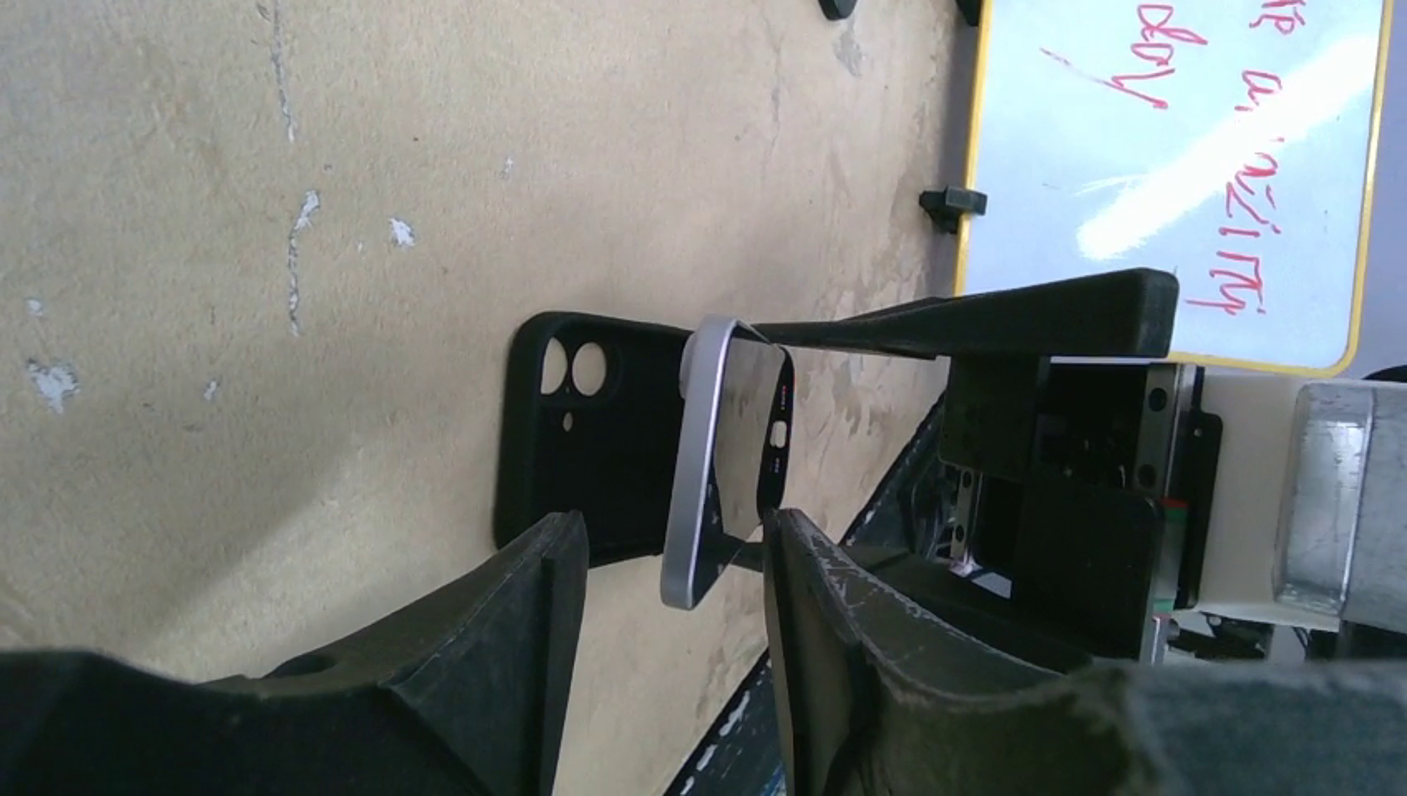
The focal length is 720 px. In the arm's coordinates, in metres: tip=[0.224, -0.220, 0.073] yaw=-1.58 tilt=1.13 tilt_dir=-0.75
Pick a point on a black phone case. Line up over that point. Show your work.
Black phone case: pixel (593, 471)
Spot straight below the gripper: (466, 483)
Error right in the picture ≈ 0.044 m
Error up in the picture ≈ -0.004 m
Picture right, in the arm's axes = (cos(yaw), sin(yaw)) = (cos(-1.58), sin(-1.58)) = (-0.009, -1.000)
Picture up, in the arm's axes = (-sin(yaw), cos(yaw)) = (1.000, -0.009)
Move = error right * picture right + error up * picture up = 0.044 * (-0.009, -1.000) + (-0.004) * (1.000, -0.009) = (-0.004, -0.044) m
Target = tip + move = (0.224, -0.220) + (-0.004, -0.044) = (0.220, -0.264) m
Length of the move = sqrt((-0.004)^2 + (-0.044)^2) = 0.044 m
Lined up to begin with (within 0.02 m)? 0.044 >= 0.02, so no
